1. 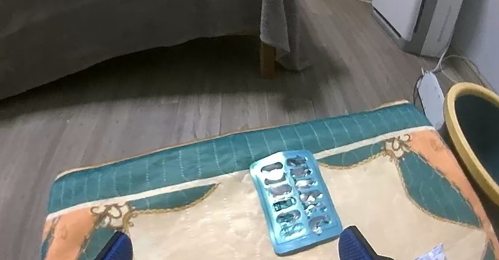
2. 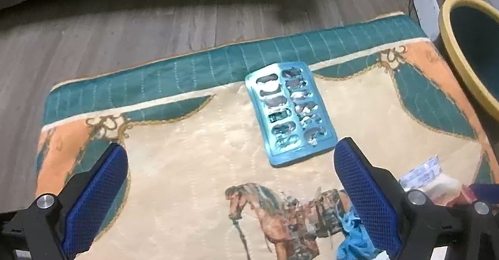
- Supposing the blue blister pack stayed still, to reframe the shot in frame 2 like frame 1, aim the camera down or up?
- up
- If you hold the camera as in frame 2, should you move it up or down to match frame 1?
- up
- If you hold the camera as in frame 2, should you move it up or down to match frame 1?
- up
